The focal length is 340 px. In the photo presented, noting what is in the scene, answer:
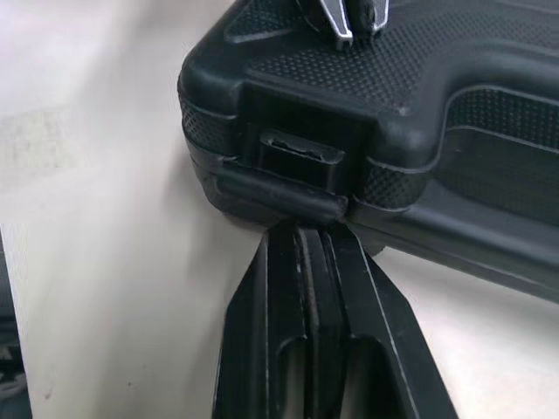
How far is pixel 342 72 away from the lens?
7.0 centimetres

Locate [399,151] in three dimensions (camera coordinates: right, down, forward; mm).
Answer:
(23, -11, 64)

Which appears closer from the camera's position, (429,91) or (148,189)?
(429,91)

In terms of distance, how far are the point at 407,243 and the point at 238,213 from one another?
0.046 m

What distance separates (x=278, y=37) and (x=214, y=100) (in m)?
0.021

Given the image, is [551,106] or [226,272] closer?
[551,106]

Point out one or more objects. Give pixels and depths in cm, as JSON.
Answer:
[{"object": "latch", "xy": [300, 157], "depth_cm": 7.2}]

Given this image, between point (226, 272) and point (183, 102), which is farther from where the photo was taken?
point (226, 272)

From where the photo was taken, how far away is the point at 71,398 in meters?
0.085

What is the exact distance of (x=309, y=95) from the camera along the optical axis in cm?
6.7

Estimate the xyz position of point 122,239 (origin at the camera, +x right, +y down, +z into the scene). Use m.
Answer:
(-0.050, 0.009, 0.109)

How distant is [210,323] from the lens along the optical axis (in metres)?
0.094

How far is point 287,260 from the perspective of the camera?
0.067 metres

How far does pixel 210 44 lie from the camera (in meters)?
0.076

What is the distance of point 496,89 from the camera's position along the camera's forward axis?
0.255 ft

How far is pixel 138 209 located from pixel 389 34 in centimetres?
9.2

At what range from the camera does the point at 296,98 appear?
0.220 feet
